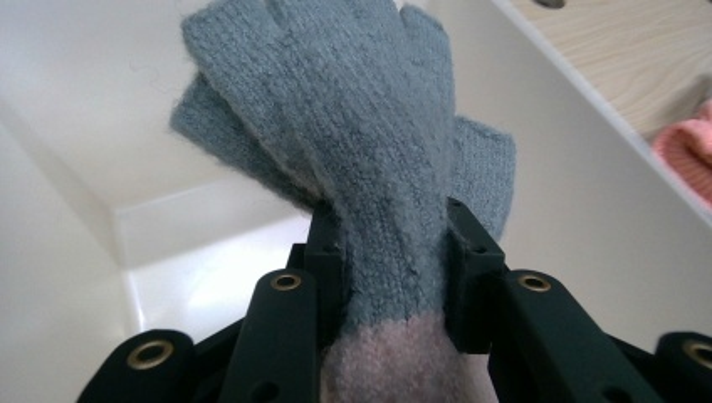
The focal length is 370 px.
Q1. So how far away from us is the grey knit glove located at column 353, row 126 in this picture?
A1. 8.6 cm

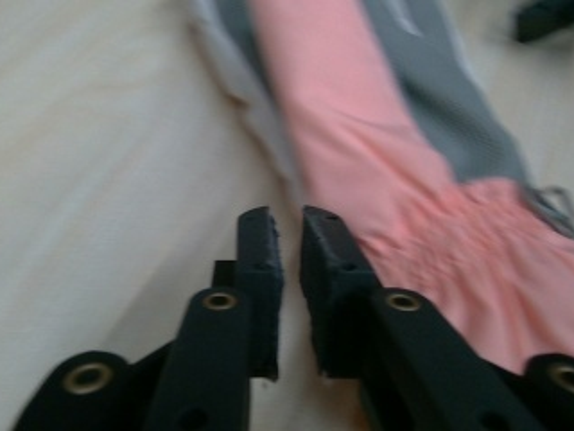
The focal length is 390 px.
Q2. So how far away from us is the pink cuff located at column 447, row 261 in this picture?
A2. 13.8 cm

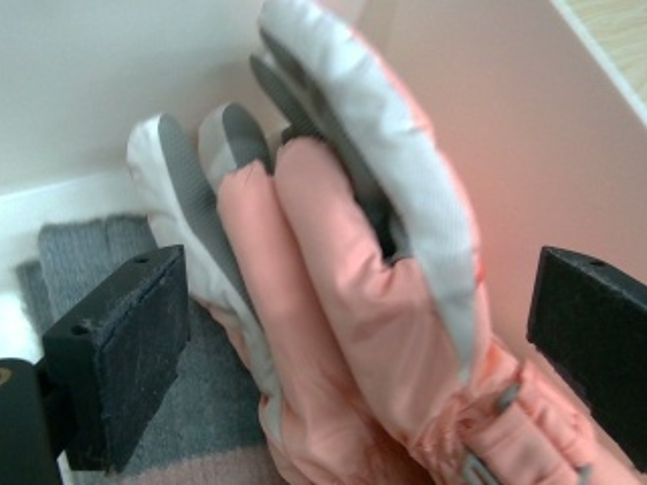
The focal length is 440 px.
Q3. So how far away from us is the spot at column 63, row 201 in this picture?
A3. 20.2 cm

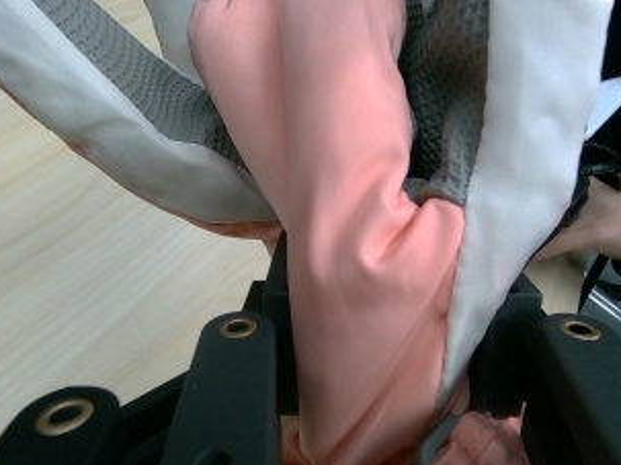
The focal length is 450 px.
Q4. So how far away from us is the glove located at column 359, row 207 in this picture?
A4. 7.1 cm

